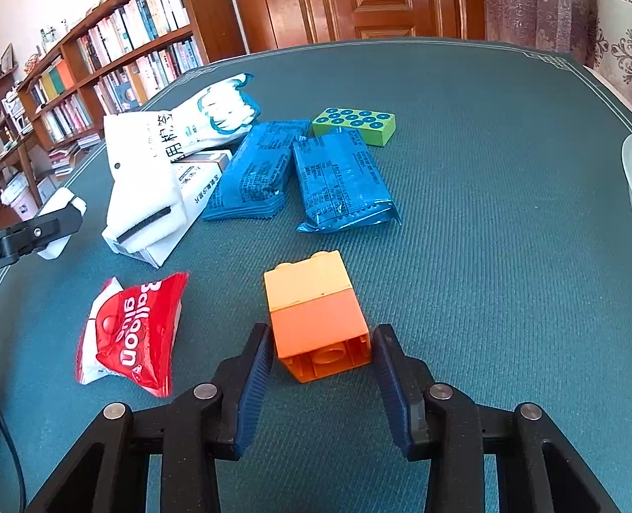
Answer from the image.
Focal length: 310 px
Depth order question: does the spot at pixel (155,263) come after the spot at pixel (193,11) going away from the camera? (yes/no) no
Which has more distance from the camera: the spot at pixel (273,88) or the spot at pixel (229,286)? the spot at pixel (273,88)
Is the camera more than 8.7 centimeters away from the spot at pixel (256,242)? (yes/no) yes
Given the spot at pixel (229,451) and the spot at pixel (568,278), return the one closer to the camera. the spot at pixel (229,451)
